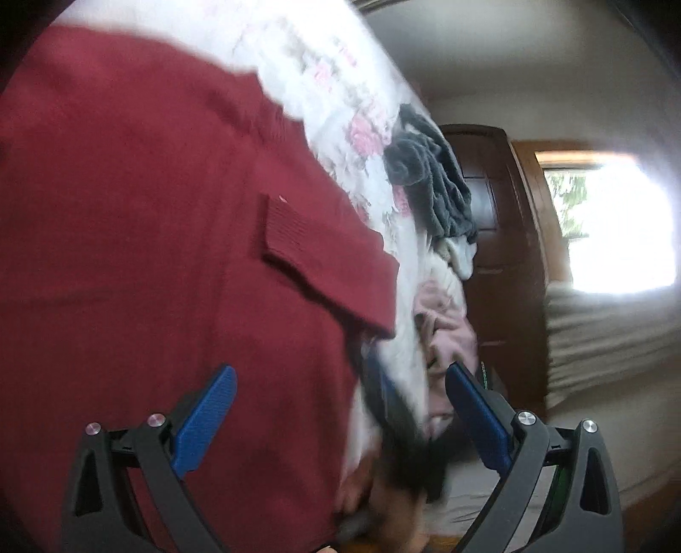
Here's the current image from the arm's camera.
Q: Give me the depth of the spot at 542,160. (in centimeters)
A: roughly 114.7 centimetres
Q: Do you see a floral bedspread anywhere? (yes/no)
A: yes
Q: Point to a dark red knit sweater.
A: 141,221
